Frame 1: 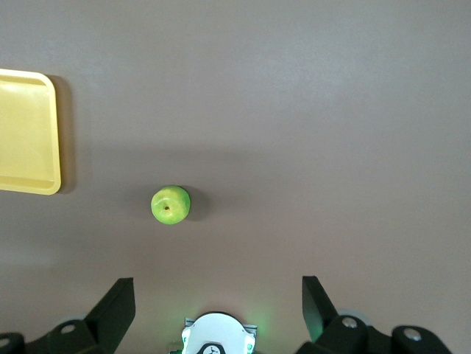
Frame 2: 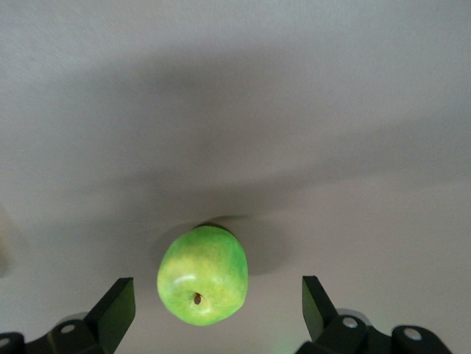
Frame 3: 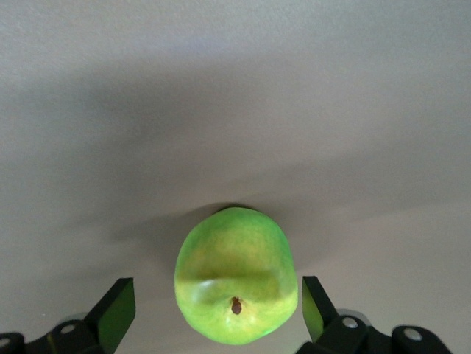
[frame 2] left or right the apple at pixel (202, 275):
left
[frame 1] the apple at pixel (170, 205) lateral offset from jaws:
left: 122 mm
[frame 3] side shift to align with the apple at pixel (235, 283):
right: 10 mm
